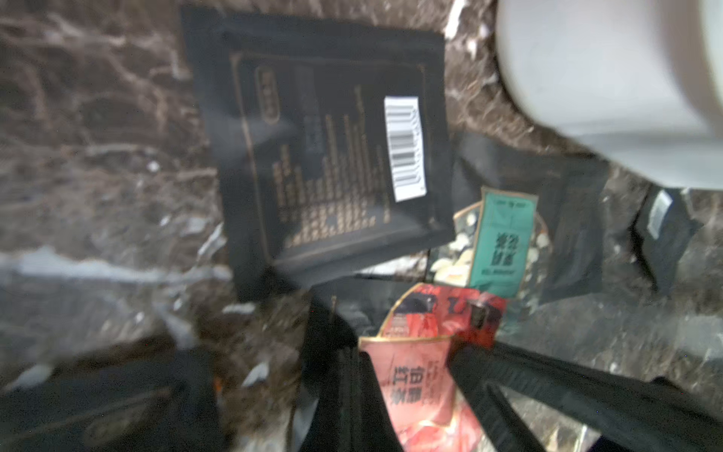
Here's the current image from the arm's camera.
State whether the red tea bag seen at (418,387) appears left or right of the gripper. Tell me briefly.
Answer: Looks like right.
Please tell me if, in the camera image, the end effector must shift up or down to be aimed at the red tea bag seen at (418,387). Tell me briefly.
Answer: Down, in its own frame.
